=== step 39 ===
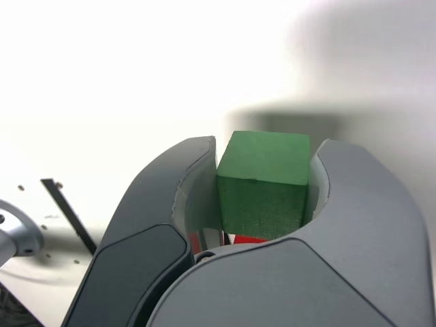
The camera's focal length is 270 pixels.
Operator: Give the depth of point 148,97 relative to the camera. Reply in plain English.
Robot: The z-distance from the camera to point 148,97 is 211 mm.
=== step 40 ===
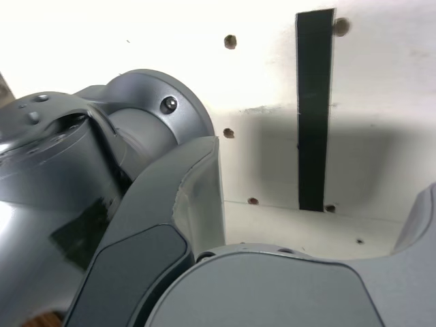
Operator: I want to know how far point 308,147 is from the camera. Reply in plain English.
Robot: In camera coordinates, point 308,147 has a depth of 193 mm.
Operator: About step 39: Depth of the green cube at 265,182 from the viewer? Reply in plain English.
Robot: Along the camera's viewing axis, the green cube at 265,182 is 105 mm out.
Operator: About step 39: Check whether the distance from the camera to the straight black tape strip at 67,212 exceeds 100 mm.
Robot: Yes
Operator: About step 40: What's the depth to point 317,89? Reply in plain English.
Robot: The camera sees point 317,89 at a depth of 168 mm.
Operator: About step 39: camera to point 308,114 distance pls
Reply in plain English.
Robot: The distance between the lens and point 308,114 is 186 mm.
